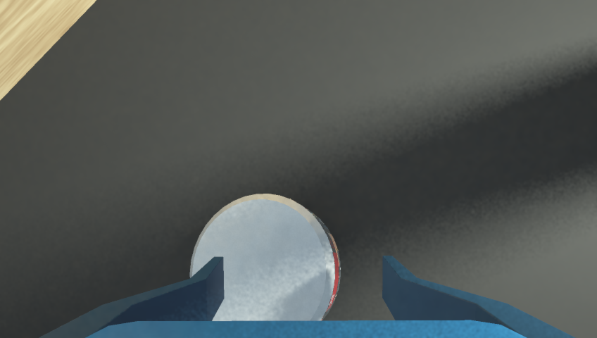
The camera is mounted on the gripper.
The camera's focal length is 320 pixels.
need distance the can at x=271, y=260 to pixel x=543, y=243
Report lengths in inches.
5.9 inches
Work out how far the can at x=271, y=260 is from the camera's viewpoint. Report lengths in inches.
6.9 inches
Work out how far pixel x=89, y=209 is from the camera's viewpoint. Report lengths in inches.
10.0 inches
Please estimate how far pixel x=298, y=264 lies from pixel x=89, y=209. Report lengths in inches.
7.3 inches
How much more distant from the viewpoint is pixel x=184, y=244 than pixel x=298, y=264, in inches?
2.2 inches
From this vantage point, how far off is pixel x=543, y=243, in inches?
6.9 inches
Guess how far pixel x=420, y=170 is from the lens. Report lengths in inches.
7.9 inches
